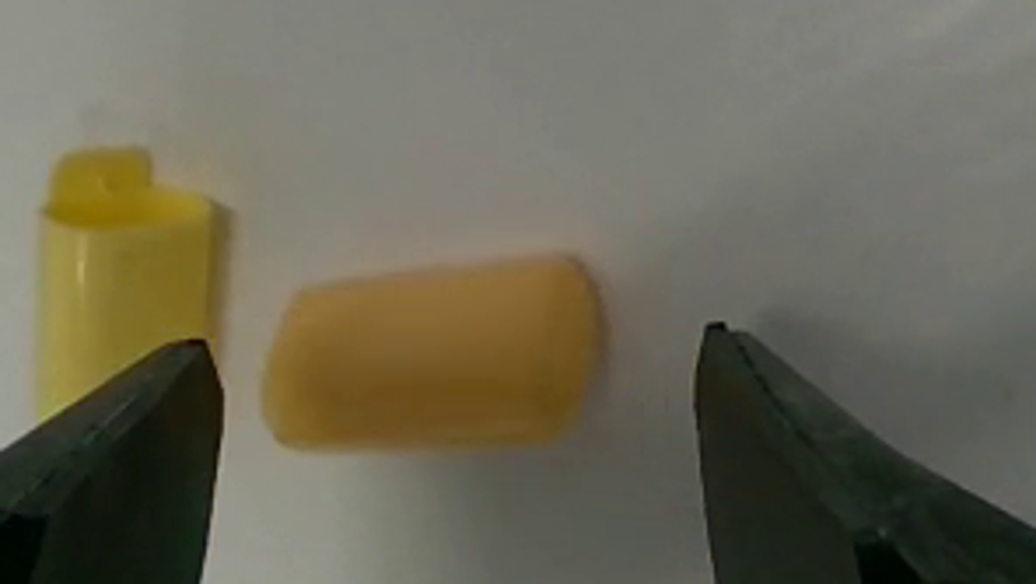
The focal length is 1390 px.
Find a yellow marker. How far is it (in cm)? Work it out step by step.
Position in the image: (127, 246)
Edges: (38, 282), (206, 286)
Apparent size = √((206 − 38)² + (286 − 282)²) = 168 px
Physical size ≈ 2.3 cm
Distance from the camera = focal length × physical size ÷ apparent size = 1390 × 2.3 ÷ 168 = 19.0 cm
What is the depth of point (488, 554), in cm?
19.5
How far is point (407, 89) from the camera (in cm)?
18.2
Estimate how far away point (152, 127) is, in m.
0.20
